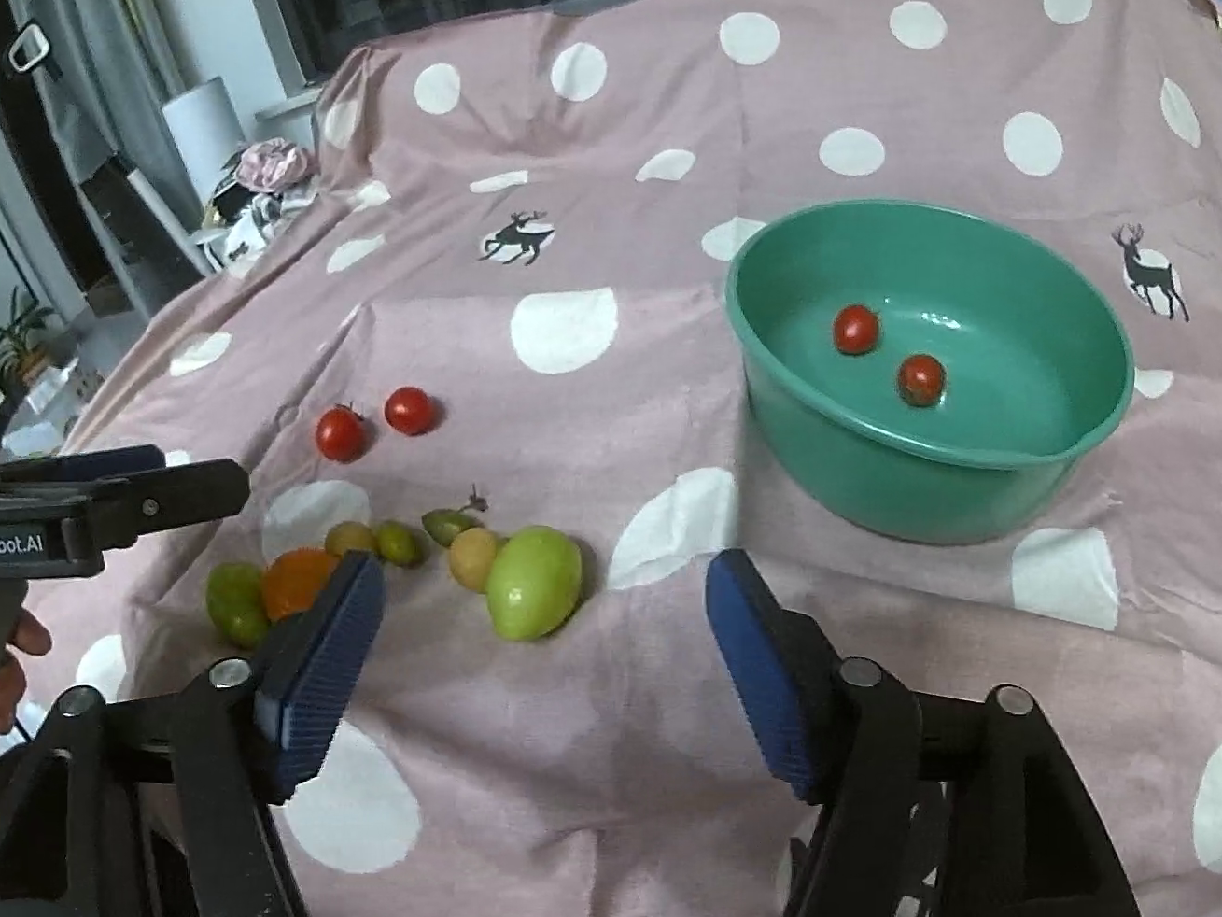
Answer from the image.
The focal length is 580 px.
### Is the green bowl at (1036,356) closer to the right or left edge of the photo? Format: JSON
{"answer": "right"}

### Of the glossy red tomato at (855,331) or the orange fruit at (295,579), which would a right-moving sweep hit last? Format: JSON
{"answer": "the glossy red tomato"}

